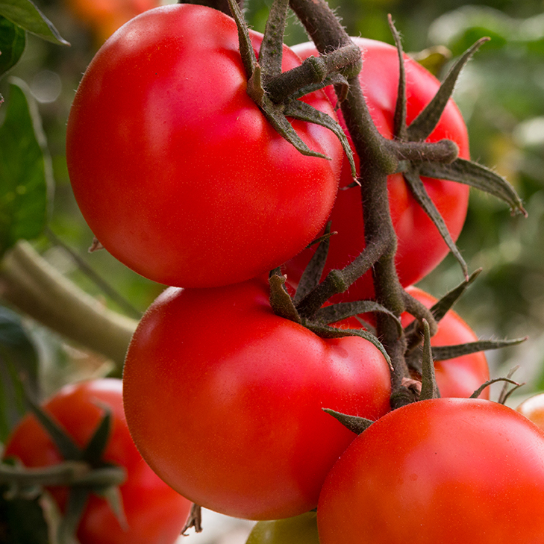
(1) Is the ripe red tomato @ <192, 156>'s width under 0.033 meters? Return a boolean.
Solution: false
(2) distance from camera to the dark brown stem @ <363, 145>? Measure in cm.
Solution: 30.2 centimeters
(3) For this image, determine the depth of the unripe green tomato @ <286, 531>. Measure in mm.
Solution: 317 millimeters
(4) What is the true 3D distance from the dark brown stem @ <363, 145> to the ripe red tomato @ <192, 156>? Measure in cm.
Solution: 4.9 centimeters
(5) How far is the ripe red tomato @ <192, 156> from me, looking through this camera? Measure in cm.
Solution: 27.6 centimeters
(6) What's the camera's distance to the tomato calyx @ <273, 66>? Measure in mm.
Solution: 286 millimeters
